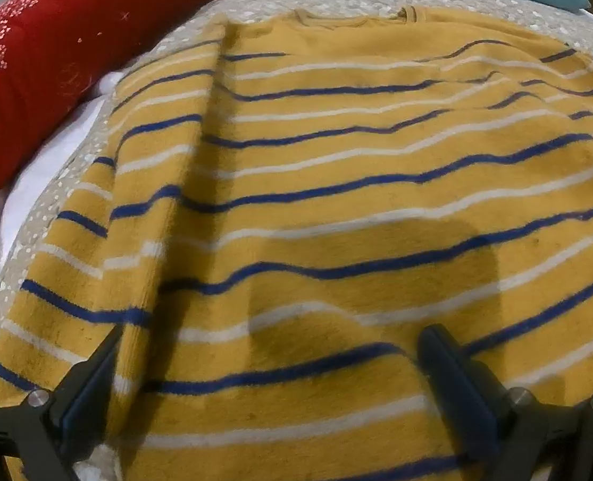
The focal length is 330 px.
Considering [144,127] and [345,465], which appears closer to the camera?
[345,465]

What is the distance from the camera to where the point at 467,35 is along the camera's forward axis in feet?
0.66

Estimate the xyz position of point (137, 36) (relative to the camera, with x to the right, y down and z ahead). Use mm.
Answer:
(-184, -239, 295)

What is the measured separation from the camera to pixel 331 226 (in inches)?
5.19

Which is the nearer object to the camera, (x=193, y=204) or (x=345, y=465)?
(x=345, y=465)

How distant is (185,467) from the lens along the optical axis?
3.05 inches

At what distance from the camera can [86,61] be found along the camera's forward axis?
24.4cm

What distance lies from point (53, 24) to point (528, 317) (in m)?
0.40

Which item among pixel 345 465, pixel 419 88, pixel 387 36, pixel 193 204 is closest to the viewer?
pixel 345 465

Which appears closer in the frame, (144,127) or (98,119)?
(144,127)

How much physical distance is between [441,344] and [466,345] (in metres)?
0.02

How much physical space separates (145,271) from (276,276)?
47 millimetres

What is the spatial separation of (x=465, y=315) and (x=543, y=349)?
3.5 centimetres

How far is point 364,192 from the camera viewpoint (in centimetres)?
14.0

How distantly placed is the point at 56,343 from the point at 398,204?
16.3 cm

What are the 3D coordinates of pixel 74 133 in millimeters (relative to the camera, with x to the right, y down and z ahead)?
(-200, -96, 234)

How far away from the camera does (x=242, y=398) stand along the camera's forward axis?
3.69 inches

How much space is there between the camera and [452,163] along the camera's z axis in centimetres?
14.1

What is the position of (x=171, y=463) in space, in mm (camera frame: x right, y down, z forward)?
(-37, 69, 78)

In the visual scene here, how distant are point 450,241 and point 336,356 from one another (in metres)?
0.07

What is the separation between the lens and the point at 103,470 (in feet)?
0.26

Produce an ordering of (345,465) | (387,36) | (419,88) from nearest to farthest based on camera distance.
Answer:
(345,465) → (419,88) → (387,36)

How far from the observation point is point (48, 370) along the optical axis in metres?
0.10
